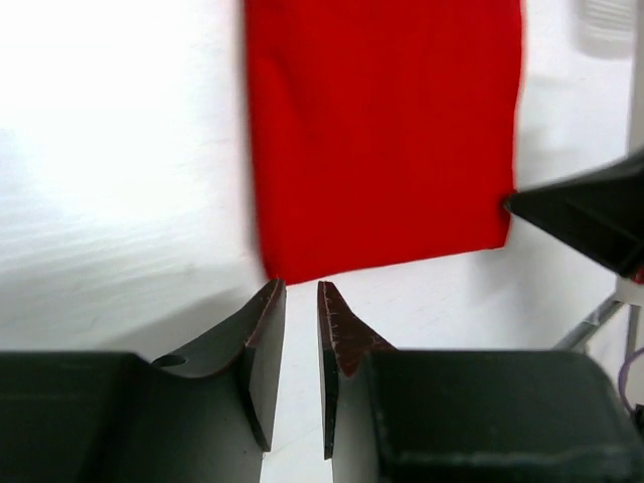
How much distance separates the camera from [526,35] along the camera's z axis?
0.326 metres

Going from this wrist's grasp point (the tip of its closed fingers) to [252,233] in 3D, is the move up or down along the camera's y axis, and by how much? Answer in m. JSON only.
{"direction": "up", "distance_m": 0.022}

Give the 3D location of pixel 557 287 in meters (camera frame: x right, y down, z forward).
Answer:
(0.274, 0.047, 0.441)

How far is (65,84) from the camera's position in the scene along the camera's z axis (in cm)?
13.0

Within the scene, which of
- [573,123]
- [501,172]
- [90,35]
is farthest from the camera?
[573,123]

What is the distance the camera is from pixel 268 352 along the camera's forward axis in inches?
3.96

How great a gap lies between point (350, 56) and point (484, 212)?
0.514 feet

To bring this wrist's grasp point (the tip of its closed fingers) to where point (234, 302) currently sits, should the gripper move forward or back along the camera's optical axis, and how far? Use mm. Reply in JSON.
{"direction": "forward", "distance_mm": 32}

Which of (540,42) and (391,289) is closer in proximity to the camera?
(391,289)

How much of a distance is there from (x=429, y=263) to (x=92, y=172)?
0.213 metres

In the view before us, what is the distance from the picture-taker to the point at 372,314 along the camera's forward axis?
24.4 centimetres

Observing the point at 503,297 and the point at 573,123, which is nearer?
the point at 503,297

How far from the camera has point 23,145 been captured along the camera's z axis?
0.125 m

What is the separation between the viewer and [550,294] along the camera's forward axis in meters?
0.430

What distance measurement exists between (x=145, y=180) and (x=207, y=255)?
40 mm

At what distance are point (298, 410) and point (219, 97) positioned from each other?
0.163 metres

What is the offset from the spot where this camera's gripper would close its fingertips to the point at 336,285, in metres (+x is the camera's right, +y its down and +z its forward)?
(0.018, 0.006, 0.072)

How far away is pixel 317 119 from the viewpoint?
193mm

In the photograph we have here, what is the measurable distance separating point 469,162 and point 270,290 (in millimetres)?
203

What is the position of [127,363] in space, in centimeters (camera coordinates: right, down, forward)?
(-1.7, 1.1, 3.5)

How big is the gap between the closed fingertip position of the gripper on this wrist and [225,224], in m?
0.049

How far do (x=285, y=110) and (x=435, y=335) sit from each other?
0.198 m

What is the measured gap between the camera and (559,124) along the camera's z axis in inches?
15.33

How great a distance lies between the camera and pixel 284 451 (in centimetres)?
21.2

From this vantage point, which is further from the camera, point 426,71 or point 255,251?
point 426,71

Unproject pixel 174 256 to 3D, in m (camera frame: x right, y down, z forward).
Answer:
(-0.057, 0.004, 0.161)

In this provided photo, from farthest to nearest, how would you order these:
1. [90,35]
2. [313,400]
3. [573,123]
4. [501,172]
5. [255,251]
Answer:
[573,123] > [501,172] > [313,400] > [255,251] > [90,35]
